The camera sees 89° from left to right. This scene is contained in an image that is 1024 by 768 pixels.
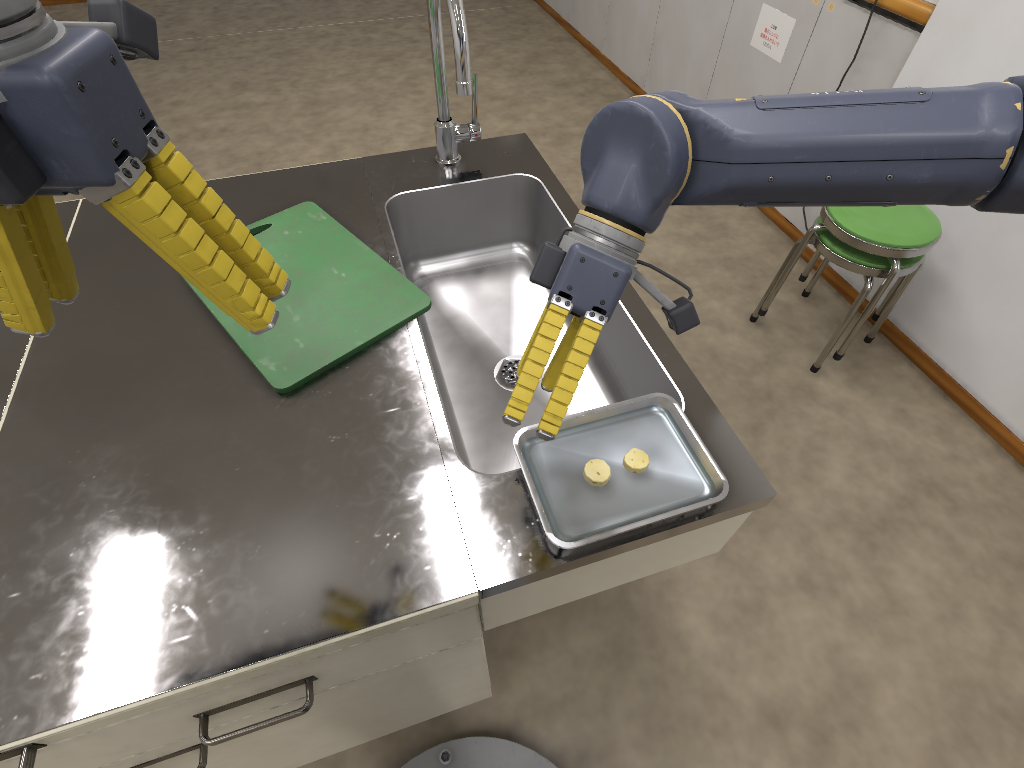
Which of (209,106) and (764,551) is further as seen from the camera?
(209,106)

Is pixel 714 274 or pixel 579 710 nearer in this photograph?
pixel 579 710

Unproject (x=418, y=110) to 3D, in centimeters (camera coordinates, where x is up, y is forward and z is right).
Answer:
(157.5, 298.6, -53.9)

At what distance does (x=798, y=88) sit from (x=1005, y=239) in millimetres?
973

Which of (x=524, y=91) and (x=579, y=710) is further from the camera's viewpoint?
(x=524, y=91)

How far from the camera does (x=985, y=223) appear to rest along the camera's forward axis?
148.9cm

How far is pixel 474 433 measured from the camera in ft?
2.807

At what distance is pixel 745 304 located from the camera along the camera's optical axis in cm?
197.4

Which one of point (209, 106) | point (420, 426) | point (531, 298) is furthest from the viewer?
point (209, 106)

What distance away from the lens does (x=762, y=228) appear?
2.280 metres

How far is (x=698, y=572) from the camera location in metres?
1.340

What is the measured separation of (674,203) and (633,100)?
0.087 metres

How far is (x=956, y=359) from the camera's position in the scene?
5.434 ft

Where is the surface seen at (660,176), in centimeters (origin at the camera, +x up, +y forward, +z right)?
(15.5, 38.8, 11.1)

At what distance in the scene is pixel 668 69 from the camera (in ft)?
9.067

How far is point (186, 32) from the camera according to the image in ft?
12.313

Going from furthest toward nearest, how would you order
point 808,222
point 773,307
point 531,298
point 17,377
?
point 808,222
point 773,307
point 531,298
point 17,377

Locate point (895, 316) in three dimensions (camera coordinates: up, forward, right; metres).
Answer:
(0.237, 1.822, 1.348)

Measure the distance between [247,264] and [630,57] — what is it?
3.448 m

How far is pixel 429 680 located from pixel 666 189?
0.760m

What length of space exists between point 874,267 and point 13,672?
6.240 feet

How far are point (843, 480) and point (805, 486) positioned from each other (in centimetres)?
11.9

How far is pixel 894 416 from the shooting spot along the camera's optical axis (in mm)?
1651
